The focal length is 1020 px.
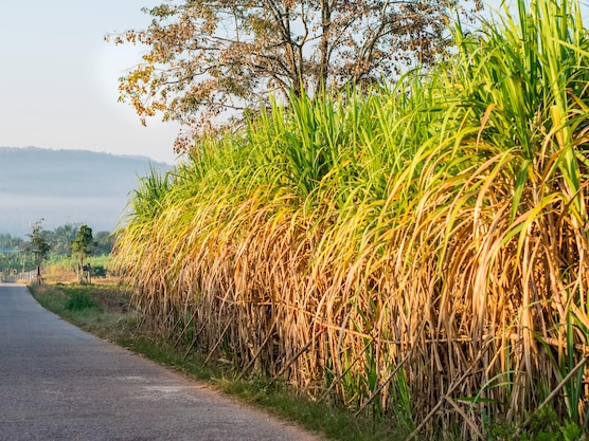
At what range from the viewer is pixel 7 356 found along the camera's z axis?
13.9m

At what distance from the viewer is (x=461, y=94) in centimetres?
637

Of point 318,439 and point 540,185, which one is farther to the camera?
point 318,439

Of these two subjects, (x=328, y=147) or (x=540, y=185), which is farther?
(x=328, y=147)

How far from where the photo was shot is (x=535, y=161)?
5627mm

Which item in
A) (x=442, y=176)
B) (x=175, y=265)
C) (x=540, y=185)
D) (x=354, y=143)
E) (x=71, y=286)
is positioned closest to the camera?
(x=540, y=185)

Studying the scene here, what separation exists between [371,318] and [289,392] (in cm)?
158

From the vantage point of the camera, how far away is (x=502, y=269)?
228 inches

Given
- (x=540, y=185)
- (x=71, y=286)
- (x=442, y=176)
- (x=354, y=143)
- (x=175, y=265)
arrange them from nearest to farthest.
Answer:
(x=540, y=185), (x=442, y=176), (x=354, y=143), (x=175, y=265), (x=71, y=286)

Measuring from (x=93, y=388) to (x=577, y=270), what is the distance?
19.1ft

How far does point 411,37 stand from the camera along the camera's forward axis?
23.0 metres

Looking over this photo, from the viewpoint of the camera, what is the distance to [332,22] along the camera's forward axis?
22757mm

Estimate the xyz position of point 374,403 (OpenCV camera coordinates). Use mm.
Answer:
(578, 1324, 7352)

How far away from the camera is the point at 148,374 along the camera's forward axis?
36.5 feet

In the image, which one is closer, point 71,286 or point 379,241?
point 379,241

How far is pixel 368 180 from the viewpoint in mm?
7762

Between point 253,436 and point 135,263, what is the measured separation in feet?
28.6

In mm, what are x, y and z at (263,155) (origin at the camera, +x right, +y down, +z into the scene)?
(-307, -635, 9998)

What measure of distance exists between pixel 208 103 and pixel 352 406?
1632cm

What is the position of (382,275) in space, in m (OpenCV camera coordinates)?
(0.61, 0.38, 7.03)

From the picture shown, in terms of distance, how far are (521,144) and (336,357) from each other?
277 centimetres

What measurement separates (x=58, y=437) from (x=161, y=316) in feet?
22.6

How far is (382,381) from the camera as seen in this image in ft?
23.2
